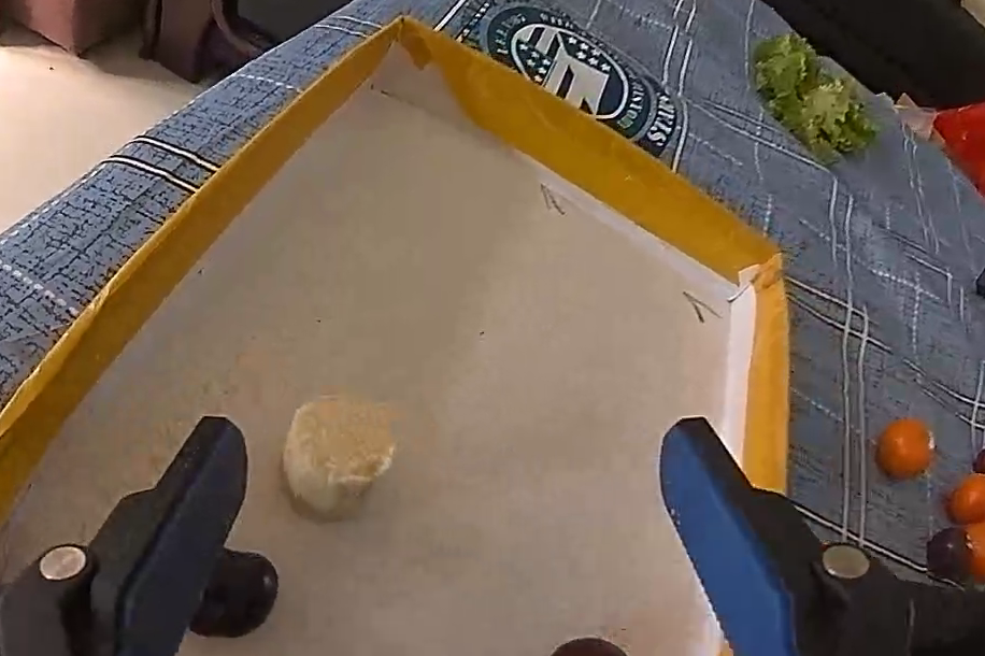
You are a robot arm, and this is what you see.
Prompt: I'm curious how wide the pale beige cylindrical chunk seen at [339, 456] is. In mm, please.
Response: Approx. 29mm

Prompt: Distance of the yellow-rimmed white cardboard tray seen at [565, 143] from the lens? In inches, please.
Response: Approx. 12in

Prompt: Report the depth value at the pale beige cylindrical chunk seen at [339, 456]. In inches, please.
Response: Approx. 7in

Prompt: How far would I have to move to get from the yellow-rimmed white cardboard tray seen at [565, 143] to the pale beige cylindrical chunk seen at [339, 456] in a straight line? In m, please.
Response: Approx. 0.20m

